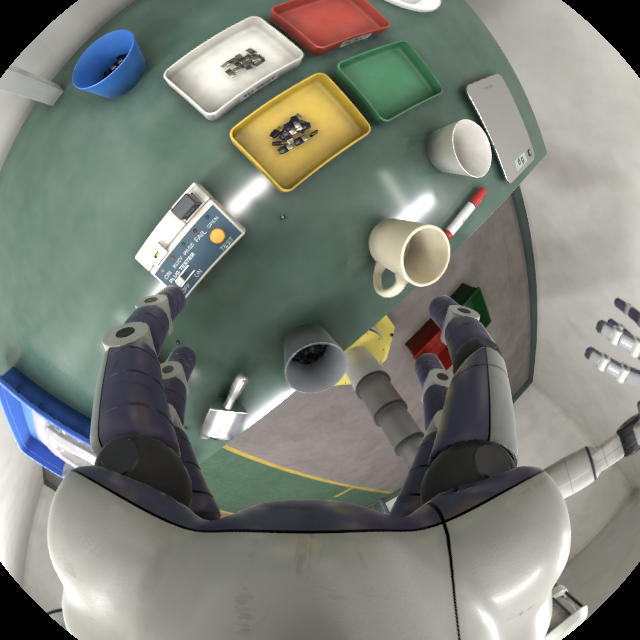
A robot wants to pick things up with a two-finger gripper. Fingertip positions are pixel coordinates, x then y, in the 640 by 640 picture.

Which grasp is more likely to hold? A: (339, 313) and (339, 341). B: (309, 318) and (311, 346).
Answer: B

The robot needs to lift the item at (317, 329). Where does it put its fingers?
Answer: [[276, 348], [333, 327]]

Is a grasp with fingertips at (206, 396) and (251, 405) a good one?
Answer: Yes

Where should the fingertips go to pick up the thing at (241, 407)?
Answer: [[204, 404], [248, 415]]

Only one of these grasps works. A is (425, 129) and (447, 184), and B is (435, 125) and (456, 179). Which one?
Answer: B

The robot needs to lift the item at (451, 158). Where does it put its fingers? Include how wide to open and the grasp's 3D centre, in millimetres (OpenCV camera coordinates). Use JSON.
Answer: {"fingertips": [[436, 123], [451, 179]], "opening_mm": 90, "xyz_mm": [183, -247, 260]}

